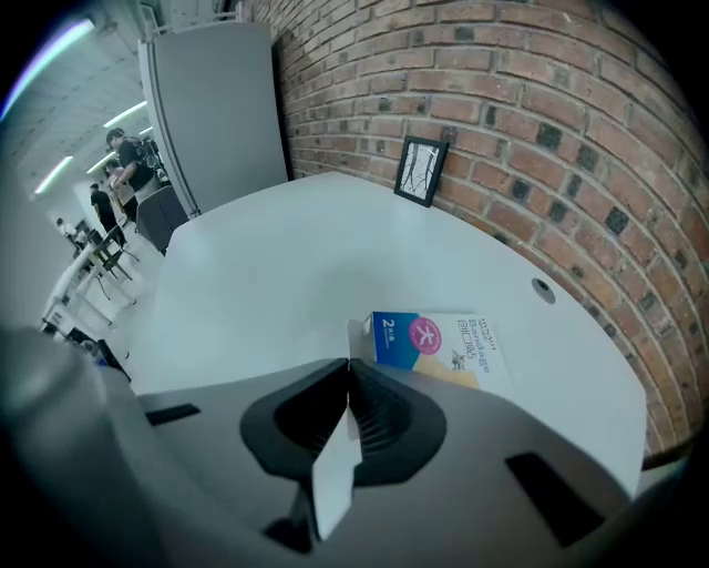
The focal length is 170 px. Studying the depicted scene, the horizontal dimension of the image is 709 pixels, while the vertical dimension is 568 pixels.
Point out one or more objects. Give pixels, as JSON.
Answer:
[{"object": "box", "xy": [439, 344]}]

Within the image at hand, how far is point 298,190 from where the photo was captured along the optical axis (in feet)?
1.51

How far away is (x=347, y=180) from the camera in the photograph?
1.688 feet

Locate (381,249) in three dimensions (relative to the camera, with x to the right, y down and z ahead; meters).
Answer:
(0.046, -0.048, 0.265)

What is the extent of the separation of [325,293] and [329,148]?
64.2 cm

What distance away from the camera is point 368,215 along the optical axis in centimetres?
33.9

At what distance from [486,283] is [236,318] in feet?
1.15

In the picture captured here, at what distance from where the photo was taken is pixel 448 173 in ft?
1.04

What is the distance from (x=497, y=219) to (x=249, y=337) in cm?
48.0

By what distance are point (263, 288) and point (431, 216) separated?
360 millimetres

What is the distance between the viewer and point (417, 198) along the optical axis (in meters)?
0.38

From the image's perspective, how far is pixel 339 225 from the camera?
1.027 ft

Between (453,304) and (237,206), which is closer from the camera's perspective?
(453,304)

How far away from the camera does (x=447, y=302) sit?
19.6cm

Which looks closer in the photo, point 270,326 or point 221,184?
point 270,326

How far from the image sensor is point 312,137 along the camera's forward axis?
59.1 centimetres

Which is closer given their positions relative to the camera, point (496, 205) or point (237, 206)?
point (496, 205)

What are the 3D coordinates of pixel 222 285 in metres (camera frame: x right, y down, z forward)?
(-0.196, 0.010, 0.215)
